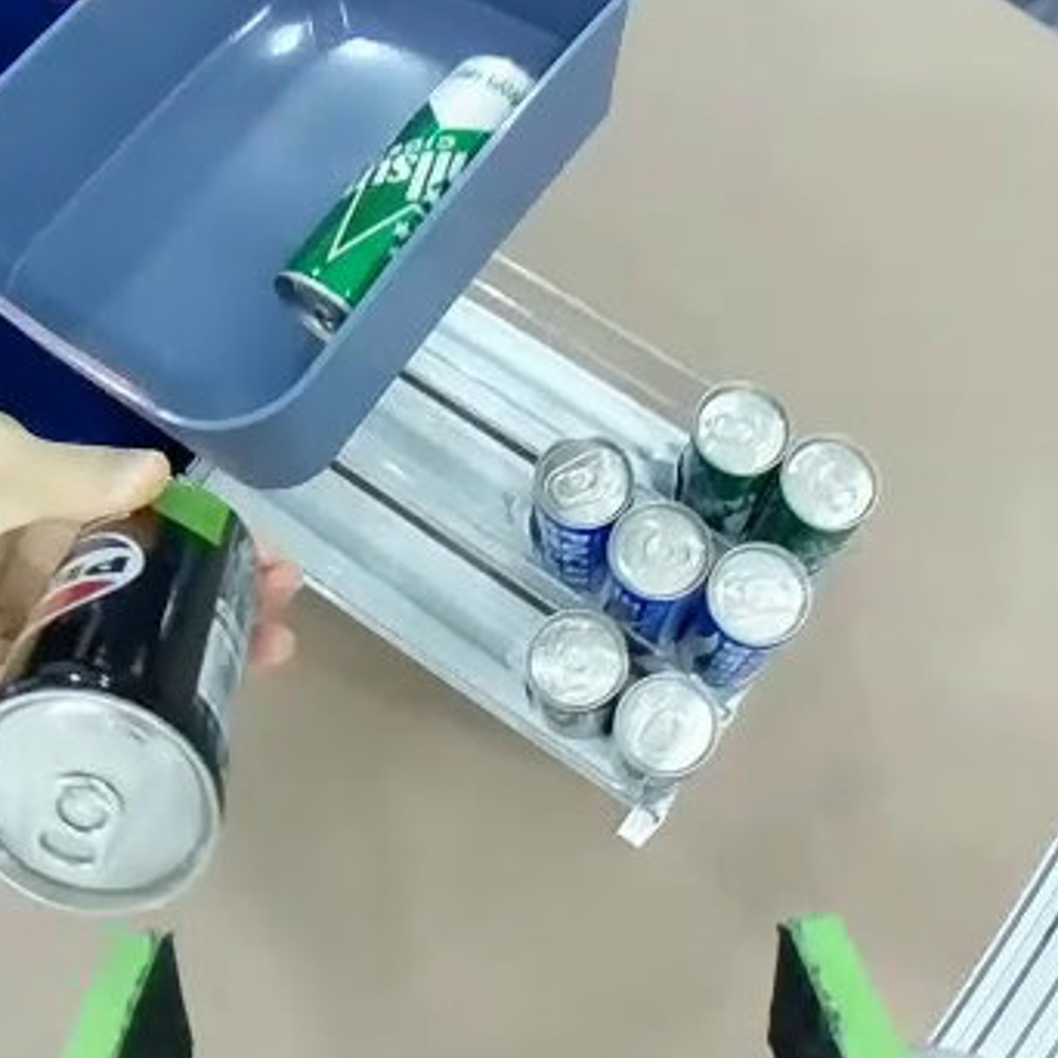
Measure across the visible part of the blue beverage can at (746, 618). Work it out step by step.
Real span ≈ 4.7 cm
Edges: (709, 581), (777, 649)
Span in pixels = √((777 - 709)² + (649 - 581)²) = 96 px
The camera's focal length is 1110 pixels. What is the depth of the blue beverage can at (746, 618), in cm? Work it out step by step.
Depth = focal length · real span / span in pixels = 1110 · 4.7 / 96 = 54.3 cm
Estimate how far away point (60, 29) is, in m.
0.394
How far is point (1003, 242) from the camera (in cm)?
72.6
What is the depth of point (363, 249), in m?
0.402
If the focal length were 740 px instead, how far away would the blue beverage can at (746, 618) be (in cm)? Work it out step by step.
Depth = focal length · real span / span in pixels = 740 · 4.7 / 96 = 36.2 cm
